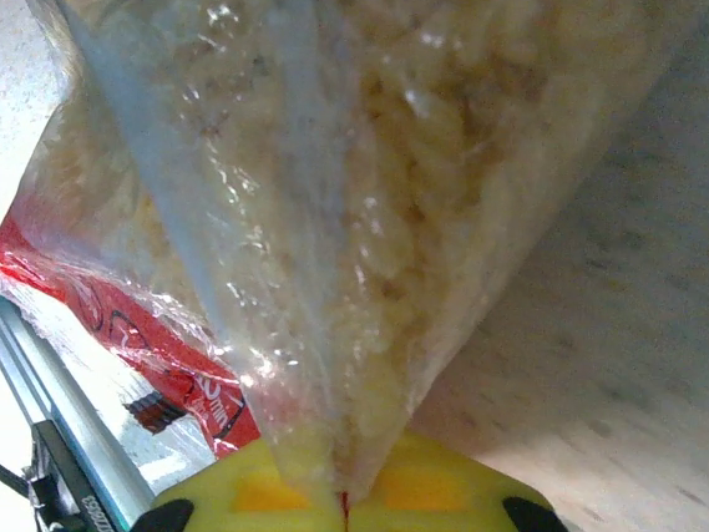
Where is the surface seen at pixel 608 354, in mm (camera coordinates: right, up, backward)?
(42, -15, -81)

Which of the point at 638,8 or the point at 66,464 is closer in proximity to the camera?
the point at 638,8

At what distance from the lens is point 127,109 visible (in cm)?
9.2

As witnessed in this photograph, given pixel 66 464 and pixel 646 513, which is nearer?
pixel 646 513

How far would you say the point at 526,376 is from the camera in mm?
91

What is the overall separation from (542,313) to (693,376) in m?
0.024

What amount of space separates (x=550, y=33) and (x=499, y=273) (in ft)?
0.119

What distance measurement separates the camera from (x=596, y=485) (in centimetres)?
8.4

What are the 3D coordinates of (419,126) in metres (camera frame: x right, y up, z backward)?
(0.010, 0.021, -0.073)

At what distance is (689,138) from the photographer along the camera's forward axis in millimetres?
71

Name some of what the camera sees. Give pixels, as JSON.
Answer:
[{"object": "clear film", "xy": [352, 186]}]

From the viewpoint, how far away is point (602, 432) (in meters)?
0.083

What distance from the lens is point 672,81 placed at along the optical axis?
0.072 metres

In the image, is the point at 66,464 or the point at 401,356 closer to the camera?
the point at 401,356

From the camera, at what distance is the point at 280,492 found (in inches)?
2.75

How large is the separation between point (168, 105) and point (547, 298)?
0.075 metres

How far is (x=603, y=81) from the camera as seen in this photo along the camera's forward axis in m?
0.072

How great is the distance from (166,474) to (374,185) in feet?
0.573
